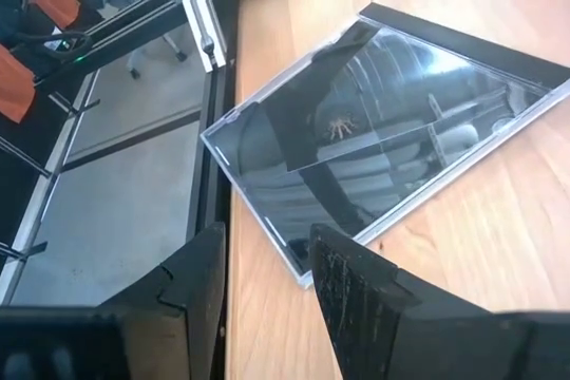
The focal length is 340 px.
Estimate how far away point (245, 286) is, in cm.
17.3
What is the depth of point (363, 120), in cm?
19.0
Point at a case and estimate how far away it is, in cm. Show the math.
Pixel: (371, 122)
Edge pixels: (253, 209), (482, 40)
Size in the image = √((482 − 253)² + (209 − 40)²) = 285 px
Real size ≈ 15.2 cm
Distance from the camera = focal length × real size ÷ size in the image = 340 × 15.2 ÷ 285 = 18.1 cm
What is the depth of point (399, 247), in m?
0.145
